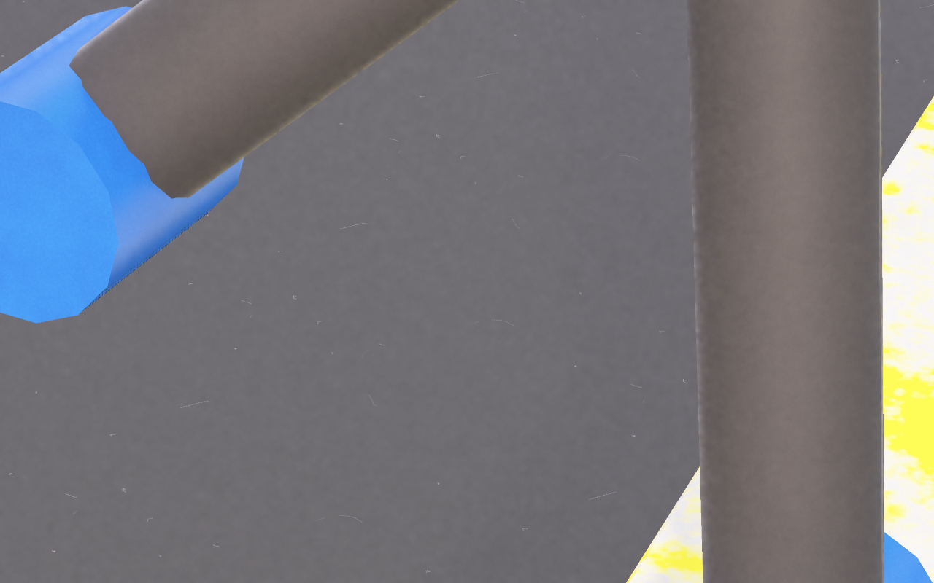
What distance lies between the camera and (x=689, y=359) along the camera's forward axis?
11.164ft

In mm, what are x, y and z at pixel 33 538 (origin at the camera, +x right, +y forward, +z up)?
(-342, 3098, -196)

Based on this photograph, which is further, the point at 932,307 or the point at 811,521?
the point at 932,307

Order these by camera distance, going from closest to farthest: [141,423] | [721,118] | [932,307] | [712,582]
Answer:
1. [721,118]
2. [712,582]
3. [932,307]
4. [141,423]

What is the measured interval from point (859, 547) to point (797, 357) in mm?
71

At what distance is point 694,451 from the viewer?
3.264 metres

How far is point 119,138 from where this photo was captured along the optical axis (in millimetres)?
1174

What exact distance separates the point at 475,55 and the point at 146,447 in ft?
2.779

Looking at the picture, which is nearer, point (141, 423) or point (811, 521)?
point (811, 521)

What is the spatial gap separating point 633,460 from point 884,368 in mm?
1630

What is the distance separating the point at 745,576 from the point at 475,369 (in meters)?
2.177

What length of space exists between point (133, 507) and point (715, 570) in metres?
1.973

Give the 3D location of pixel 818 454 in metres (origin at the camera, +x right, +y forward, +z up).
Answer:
(0.105, 1.172, -0.049)

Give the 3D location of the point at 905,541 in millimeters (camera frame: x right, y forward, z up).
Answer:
(168, 1500, -96)

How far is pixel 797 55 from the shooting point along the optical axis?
1.117m

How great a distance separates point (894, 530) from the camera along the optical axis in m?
1.507

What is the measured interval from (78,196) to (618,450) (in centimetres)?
211.2

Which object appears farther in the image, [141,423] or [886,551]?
[141,423]

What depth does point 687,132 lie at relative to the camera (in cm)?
380.6

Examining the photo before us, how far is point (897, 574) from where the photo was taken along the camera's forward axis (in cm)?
123.5

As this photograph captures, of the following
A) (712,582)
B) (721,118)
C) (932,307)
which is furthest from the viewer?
(932,307)

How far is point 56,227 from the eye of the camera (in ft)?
3.860

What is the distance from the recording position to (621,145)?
3.774 metres
